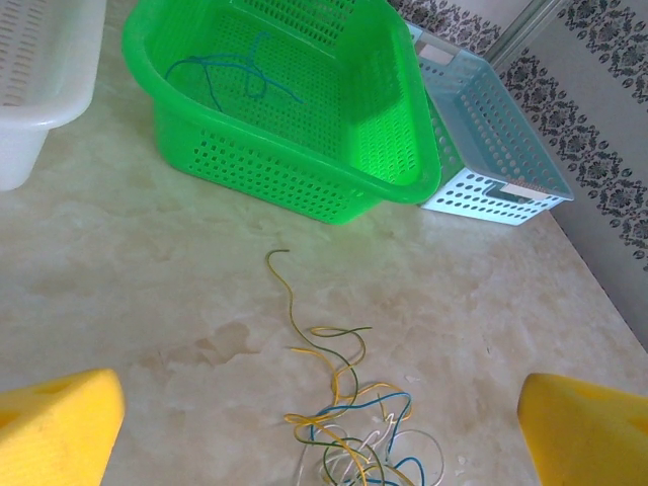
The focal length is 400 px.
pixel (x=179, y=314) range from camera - 273 mm
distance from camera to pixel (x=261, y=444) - 253 mm
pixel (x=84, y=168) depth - 298 mm
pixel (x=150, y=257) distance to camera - 285 mm
